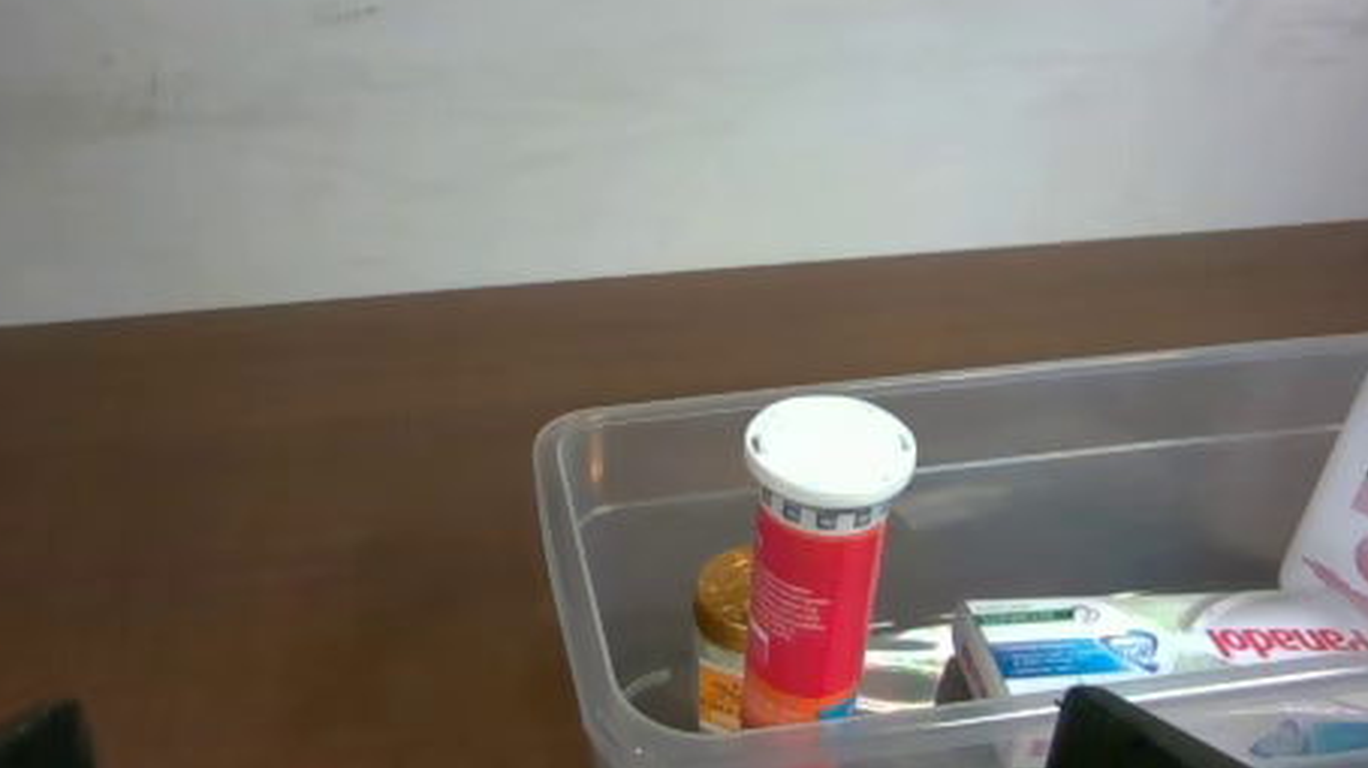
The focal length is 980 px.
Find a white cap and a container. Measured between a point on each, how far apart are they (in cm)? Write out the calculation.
White cap: pixel (830, 447), depth ≈ 20.2 cm
Container: pixel (1116, 471), depth ≈ 33.4 cm
Offset across the image ≈ 13.3 cm
Depth offset = 33.4 - 20.2 = 13.2 cm
Total distance = √(offset across the image² + depth offset²) = √(13.3² + 13.2²) = 18.7 cm
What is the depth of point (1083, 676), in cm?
29.3
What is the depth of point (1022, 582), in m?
0.354
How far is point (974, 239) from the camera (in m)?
0.673
